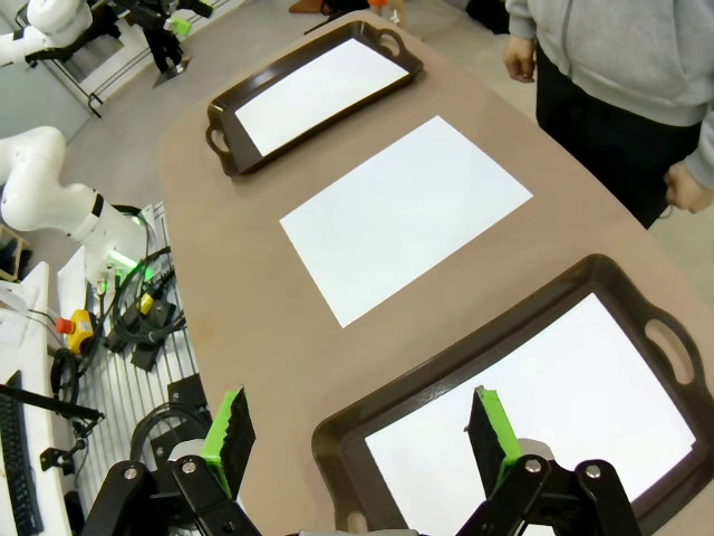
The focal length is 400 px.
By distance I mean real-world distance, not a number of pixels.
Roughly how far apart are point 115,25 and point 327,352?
3811mm

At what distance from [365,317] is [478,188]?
0.741 feet

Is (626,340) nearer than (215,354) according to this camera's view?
Yes

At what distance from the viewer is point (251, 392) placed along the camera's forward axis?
48.2 centimetres

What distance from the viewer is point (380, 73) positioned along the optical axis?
0.674 meters

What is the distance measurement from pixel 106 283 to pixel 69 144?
12.178 feet

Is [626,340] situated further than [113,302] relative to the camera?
No

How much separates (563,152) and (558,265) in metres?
0.179

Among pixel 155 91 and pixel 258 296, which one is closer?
pixel 258 296

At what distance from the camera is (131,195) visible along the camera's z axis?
2.302 m

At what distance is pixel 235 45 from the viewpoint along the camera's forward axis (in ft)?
9.263

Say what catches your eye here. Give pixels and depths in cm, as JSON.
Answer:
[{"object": "emergency-stop box", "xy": [79, 324], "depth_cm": 77.2}]

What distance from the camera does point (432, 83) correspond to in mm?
628

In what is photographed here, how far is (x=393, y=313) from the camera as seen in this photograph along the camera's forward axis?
0.472m

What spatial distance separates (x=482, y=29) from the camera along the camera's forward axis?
2.003 m

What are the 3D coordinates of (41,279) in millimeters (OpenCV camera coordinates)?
(-939, 6, 929)

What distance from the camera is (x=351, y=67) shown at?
27.85 inches

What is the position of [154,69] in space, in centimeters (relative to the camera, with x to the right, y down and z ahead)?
(-201.1, -204.1, 323.1)
